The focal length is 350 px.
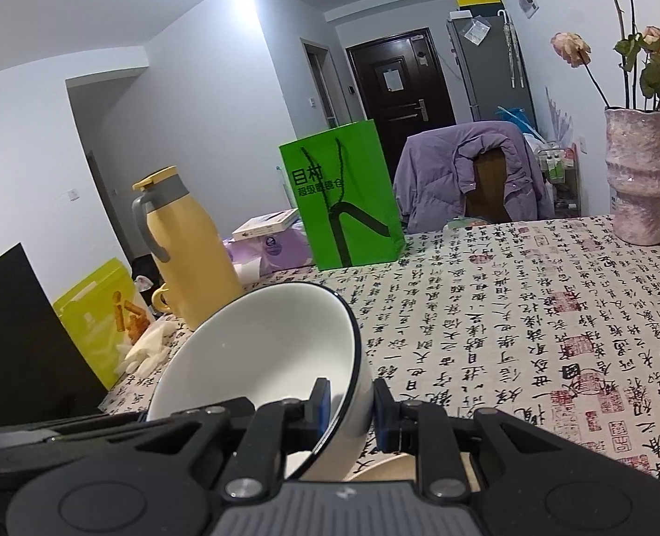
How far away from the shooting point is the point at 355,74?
4.43 meters

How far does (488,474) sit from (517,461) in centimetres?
1.1

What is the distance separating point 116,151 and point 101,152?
0.32 m

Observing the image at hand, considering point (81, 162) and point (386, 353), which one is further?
point (81, 162)

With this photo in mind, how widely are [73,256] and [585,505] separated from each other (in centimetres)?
297.7

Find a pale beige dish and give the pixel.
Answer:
(393, 470)

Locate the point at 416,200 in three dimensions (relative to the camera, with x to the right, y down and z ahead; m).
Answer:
(0.320, -0.260, 1.262)

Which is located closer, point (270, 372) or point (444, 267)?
point (270, 372)

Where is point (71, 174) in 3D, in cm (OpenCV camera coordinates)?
(-211.8, -83.2, 218.8)

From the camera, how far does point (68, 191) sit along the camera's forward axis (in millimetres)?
2161

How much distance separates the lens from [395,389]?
0.36 m

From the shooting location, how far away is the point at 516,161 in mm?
1030

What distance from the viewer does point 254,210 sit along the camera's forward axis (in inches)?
128.31

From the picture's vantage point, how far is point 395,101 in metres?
4.45

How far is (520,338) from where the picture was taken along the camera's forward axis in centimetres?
36.4

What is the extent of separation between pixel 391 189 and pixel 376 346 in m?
0.37

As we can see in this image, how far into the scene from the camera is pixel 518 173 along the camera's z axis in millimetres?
1045

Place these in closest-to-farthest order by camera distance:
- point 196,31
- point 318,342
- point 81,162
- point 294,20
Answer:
point 318,342
point 81,162
point 196,31
point 294,20
